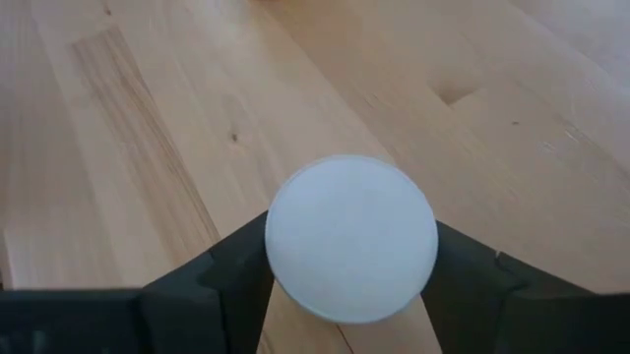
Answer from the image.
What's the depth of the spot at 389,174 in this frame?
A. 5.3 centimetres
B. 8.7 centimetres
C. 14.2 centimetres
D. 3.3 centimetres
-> B
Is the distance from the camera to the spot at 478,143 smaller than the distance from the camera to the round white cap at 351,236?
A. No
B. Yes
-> A
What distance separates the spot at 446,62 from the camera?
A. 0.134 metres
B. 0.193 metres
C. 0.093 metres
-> B
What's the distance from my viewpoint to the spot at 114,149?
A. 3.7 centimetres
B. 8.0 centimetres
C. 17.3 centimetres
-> C
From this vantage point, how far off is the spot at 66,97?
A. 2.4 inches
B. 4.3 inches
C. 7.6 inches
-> C
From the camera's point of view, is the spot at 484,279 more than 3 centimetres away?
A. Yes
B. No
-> A
